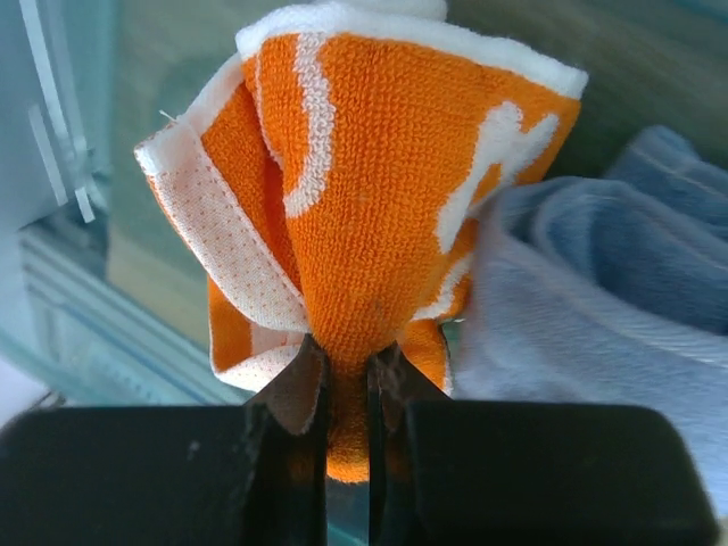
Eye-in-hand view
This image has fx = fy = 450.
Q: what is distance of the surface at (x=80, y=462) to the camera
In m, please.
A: The depth is 0.03m.
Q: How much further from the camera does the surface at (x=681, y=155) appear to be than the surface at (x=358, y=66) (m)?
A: Close to 0.03m.
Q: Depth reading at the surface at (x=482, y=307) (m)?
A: 0.13m, roughly.
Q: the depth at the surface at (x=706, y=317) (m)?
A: About 0.11m.
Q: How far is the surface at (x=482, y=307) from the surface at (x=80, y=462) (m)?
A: 0.11m or so.
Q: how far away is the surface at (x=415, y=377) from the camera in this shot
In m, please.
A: Depth: 0.10m.
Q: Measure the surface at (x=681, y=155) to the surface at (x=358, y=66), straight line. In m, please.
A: That's roughly 0.10m.
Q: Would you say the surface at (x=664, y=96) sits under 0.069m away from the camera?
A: No.
